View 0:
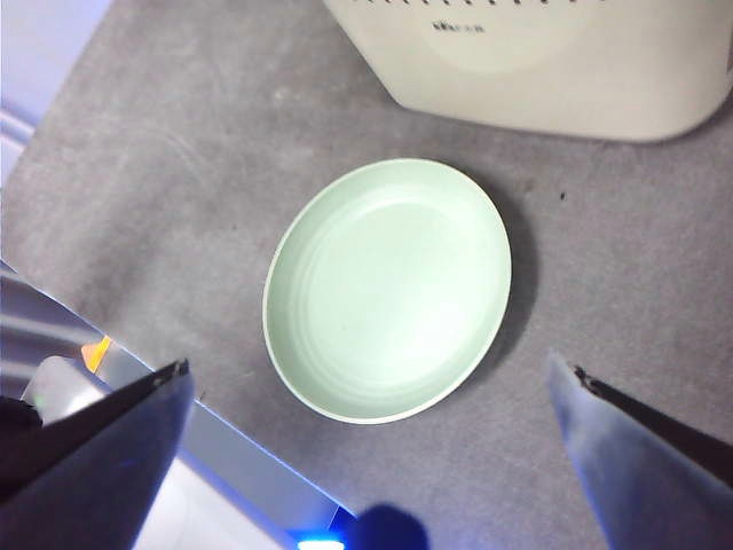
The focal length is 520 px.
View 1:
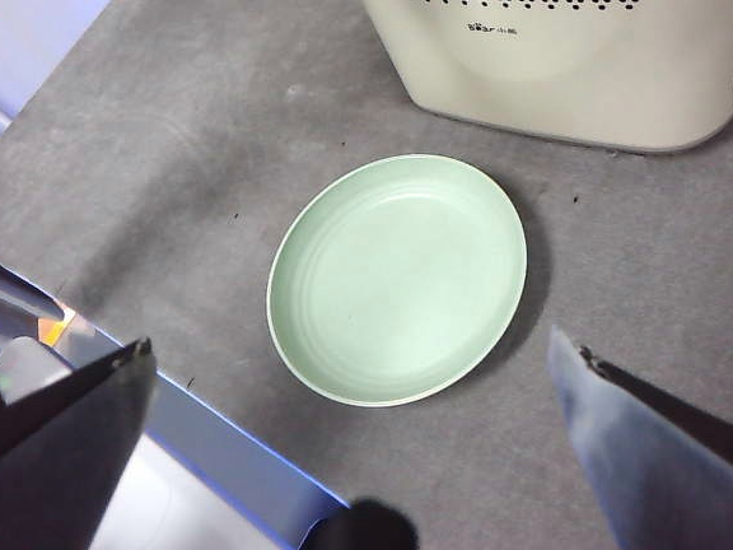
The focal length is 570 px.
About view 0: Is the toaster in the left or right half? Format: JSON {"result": "right"}
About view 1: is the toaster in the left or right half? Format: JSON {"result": "right"}
